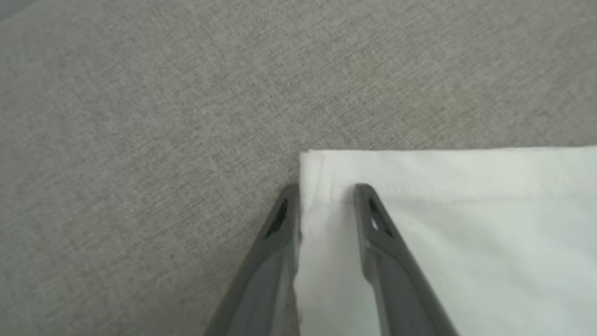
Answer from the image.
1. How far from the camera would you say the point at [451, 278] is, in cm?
10.1 cm
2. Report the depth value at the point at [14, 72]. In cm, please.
11.4 cm
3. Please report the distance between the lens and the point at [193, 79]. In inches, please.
4.4 in
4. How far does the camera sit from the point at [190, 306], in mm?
96 mm
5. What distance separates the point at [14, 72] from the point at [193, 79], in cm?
6.2 cm
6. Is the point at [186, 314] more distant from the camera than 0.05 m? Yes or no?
Yes
